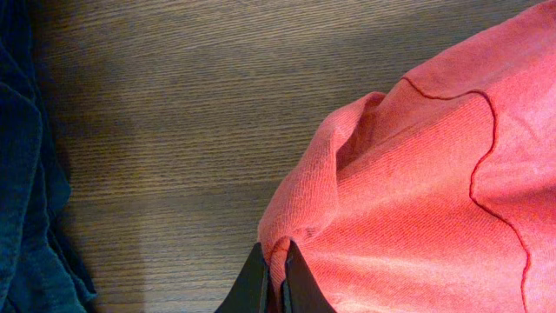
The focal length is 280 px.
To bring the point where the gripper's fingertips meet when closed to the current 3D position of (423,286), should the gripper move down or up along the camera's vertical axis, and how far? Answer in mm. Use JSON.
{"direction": "down", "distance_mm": 31}

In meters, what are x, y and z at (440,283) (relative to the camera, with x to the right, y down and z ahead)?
(0.080, 0.063, 0.139)

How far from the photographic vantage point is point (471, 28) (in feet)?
0.574

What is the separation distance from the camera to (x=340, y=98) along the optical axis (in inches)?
7.04

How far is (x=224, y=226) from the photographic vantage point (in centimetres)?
17.9

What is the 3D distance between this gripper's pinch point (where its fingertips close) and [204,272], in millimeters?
102

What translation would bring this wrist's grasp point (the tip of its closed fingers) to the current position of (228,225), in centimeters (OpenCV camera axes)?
(-3.1, 0.9, 8.3)

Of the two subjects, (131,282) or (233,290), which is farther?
(131,282)

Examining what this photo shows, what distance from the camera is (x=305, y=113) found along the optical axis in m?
0.180

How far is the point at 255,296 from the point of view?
6.1cm

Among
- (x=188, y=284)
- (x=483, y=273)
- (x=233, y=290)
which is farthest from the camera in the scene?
(x=188, y=284)

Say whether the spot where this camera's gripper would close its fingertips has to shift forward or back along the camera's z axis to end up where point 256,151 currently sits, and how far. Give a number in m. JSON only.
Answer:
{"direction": "forward", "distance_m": 0.086}

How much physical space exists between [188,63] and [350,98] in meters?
0.109

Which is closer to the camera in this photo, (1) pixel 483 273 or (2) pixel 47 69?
(1) pixel 483 273

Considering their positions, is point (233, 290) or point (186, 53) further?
point (186, 53)

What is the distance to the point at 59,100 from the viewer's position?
0.639 ft

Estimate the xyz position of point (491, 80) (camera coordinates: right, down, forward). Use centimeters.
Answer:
(9.6, -3.5, 12.6)

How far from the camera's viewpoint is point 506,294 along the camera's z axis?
0.139 m

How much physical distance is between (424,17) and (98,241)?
0.256 meters

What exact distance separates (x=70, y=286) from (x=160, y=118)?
0.111 m

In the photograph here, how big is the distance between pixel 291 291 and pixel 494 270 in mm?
131

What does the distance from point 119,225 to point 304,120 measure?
0.139 metres

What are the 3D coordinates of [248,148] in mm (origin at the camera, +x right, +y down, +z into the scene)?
(-20, -6, 181)

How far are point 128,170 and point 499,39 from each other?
22.2 centimetres

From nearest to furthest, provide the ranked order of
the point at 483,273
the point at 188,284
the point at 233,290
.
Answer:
the point at 233,290, the point at 483,273, the point at 188,284

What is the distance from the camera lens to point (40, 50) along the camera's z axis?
0.199 meters

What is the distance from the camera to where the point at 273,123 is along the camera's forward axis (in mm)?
181
